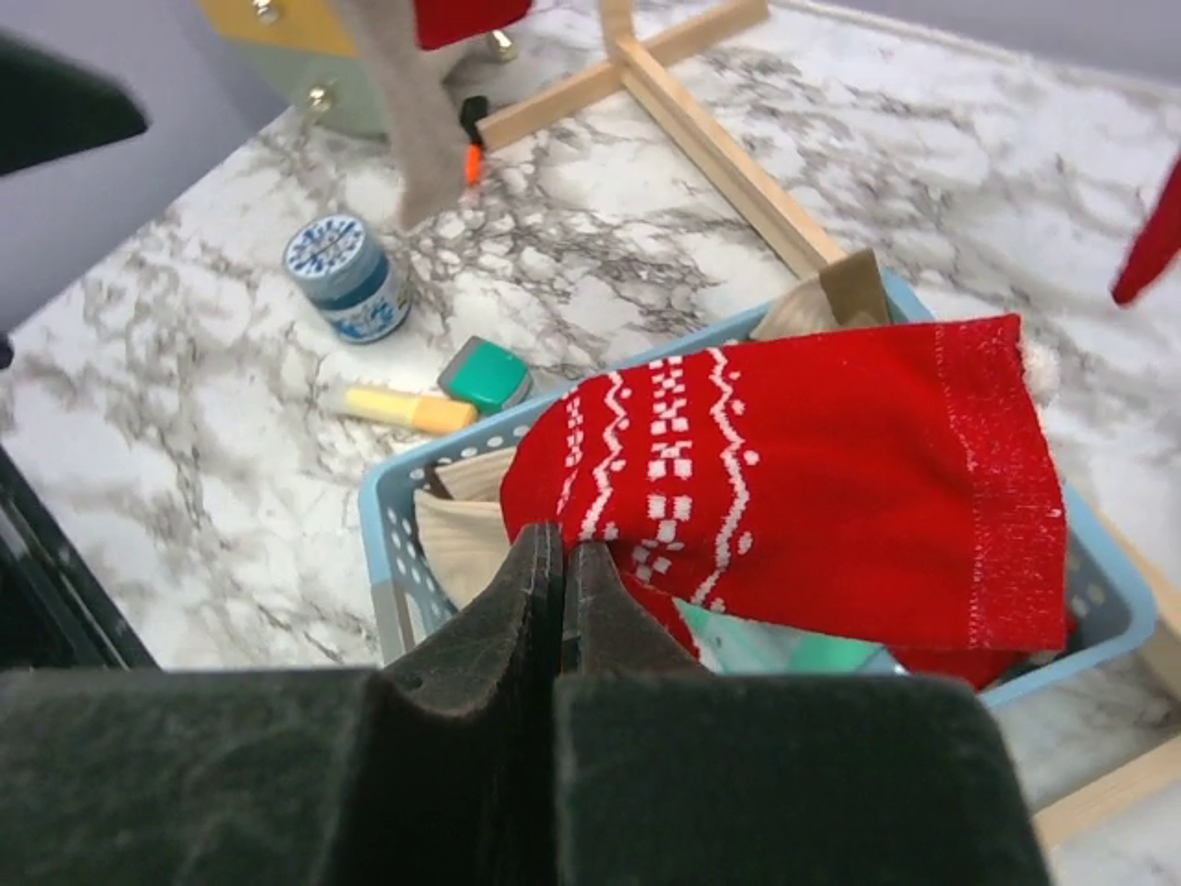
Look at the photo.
Question: With the blue tin at pixel (334, 257) as the goal, is the required motion of the red sock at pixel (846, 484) to the left or to the right in the image?
[a] left
[b] right
Answer: [a] left

Question: The blue tin at pixel (334, 257) wider than 0.024 meters?
[a] Yes
[b] No
Answer: [a] Yes

Question: In screen terms, is the blue tin at pixel (334, 257) up or down from the red sock?
[a] up
[b] down
Answer: [a] up

Question: Imagine the robot picked up the red sock and placed it at the blue tin at pixel (334, 257). Would it have moved the object closer to the camera or farther from the camera?
[a] farther
[b] closer
Answer: [a] farther

